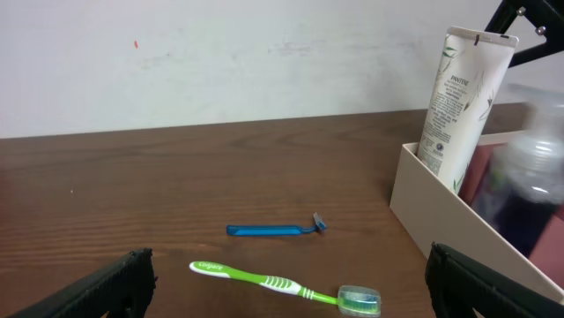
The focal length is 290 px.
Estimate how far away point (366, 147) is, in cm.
50.3
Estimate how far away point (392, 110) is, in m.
0.636
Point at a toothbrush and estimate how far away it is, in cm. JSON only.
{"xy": [357, 300], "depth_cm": 24.7}
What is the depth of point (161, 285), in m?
0.281
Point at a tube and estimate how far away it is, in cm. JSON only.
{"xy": [478, 51], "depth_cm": 23.3}
